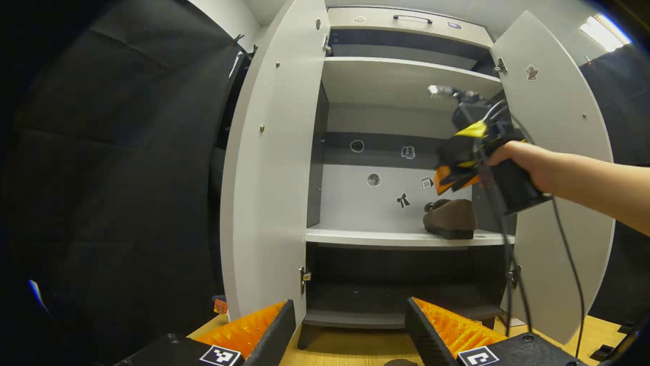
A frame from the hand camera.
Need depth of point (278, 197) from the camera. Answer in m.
It's about 0.317 m away.
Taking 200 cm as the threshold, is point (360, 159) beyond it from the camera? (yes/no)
No.
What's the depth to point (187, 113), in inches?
The camera is 31.3 in from point (187, 113).
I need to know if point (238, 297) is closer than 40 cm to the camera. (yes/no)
Yes.
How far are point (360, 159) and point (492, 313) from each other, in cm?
roughly 60.6 cm
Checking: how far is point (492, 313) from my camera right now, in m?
0.315 m.
